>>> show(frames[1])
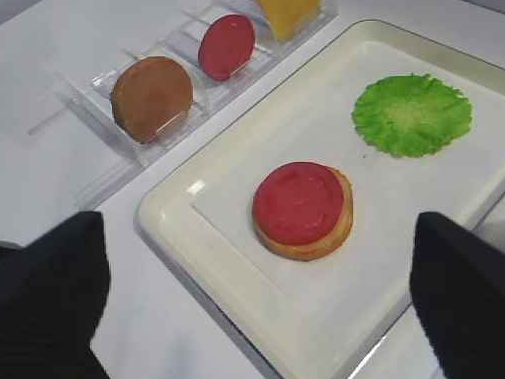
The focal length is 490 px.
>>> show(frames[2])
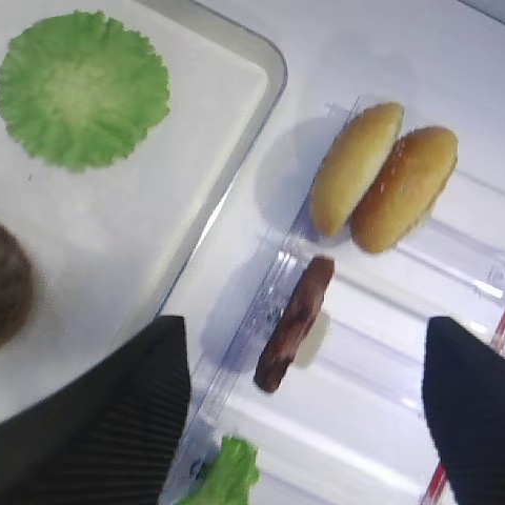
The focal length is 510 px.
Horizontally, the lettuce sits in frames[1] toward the right.
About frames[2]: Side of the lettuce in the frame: left.
